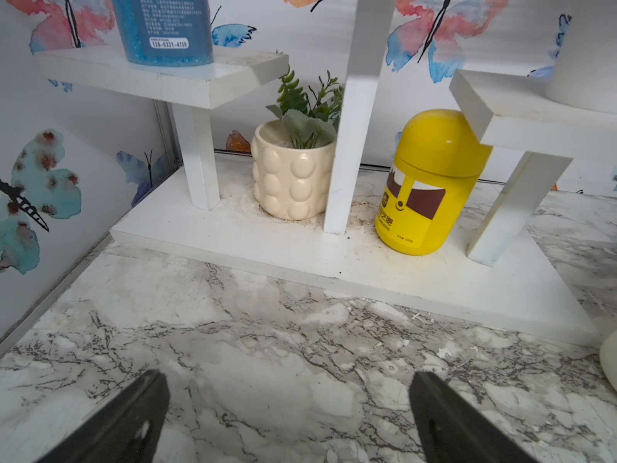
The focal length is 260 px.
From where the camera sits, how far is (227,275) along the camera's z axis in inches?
9.95

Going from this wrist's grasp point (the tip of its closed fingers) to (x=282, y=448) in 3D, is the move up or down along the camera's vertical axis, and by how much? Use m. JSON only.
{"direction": "down", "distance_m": 0.075}

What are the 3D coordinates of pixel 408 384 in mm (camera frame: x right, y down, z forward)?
(74, 107, 199)

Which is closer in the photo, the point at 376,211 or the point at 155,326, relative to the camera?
the point at 155,326

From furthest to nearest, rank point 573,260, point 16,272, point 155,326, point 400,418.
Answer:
point 573,260
point 16,272
point 155,326
point 400,418

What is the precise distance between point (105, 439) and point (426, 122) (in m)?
0.257

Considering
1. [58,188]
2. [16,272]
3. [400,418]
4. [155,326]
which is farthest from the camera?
[58,188]

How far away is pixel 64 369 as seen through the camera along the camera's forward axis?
172 mm

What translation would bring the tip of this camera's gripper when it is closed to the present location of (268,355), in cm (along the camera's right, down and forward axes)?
(-2.4, 3.9, 10.6)

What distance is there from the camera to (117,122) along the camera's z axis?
0.344 m

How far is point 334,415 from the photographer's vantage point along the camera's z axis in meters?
0.176

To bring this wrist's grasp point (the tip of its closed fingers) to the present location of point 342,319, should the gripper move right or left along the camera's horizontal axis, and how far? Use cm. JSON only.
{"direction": "right", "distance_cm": 3.7}

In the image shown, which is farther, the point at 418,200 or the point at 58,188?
the point at 58,188

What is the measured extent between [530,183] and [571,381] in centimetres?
14.9

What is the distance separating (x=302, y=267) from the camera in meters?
0.250

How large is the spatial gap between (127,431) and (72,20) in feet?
1.311

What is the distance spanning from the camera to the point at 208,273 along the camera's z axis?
252mm

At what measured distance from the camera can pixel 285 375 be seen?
0.628ft

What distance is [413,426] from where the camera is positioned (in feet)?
0.587

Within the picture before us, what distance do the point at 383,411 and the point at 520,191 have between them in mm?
204

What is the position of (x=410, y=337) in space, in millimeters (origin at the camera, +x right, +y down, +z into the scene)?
(85, 85, 228)

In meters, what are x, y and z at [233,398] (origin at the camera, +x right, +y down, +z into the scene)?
(-0.053, 0.109, 0.175)

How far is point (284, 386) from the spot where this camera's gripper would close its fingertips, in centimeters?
10.6

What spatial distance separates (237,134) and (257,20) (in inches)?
6.44

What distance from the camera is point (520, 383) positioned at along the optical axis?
0.210 metres

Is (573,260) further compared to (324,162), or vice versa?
(573,260)

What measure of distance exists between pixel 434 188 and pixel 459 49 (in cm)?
29.0
